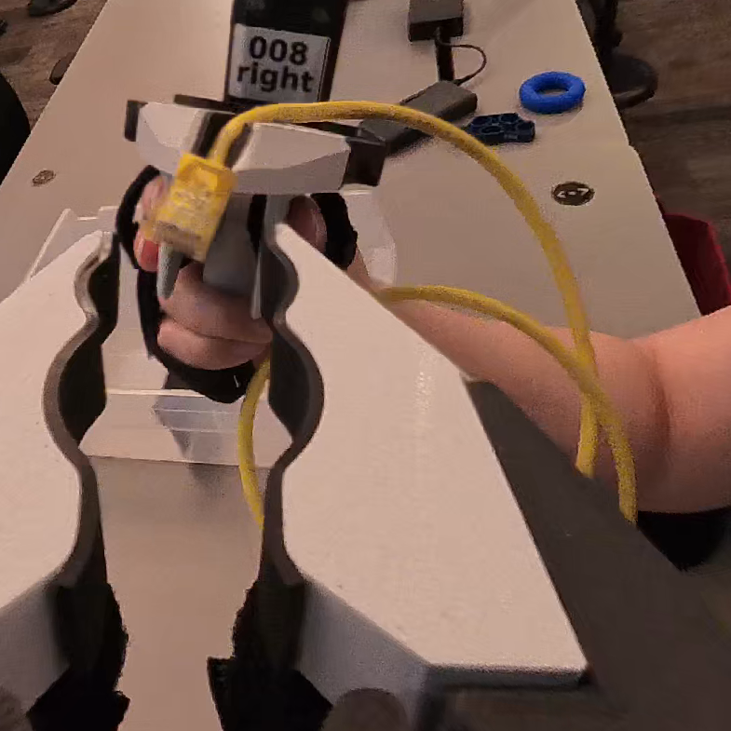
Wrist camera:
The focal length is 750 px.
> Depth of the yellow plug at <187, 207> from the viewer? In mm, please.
148 millimeters
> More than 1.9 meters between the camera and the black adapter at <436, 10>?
No
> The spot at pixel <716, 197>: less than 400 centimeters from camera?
Yes
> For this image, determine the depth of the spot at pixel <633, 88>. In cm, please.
200.8 centimeters
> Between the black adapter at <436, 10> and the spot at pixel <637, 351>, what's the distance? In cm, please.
70.9 centimeters
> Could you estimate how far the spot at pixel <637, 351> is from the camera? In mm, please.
501 millimeters
